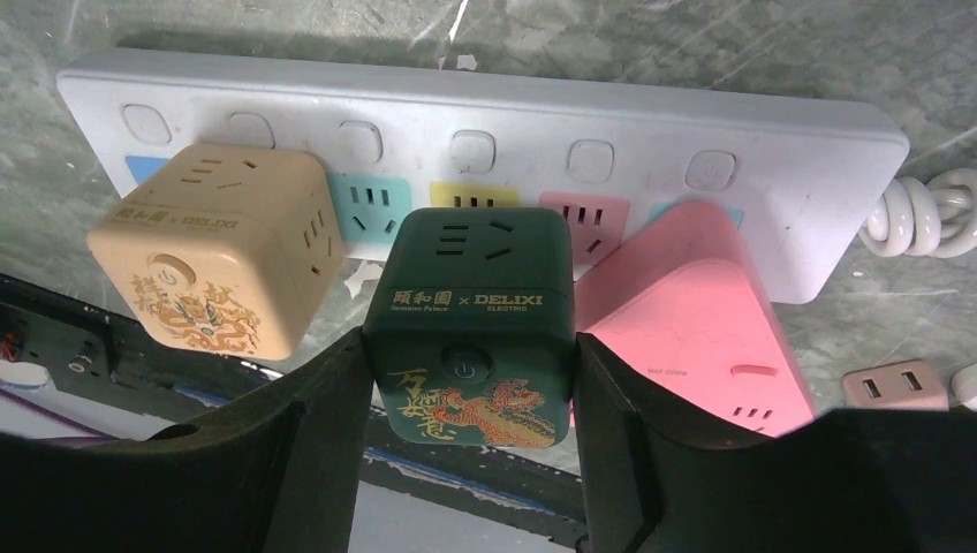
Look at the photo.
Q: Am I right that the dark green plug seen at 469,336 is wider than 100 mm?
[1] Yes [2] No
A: [2]
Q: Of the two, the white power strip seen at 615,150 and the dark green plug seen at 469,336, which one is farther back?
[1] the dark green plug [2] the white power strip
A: [2]
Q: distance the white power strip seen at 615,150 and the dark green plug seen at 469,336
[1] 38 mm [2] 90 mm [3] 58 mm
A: [2]
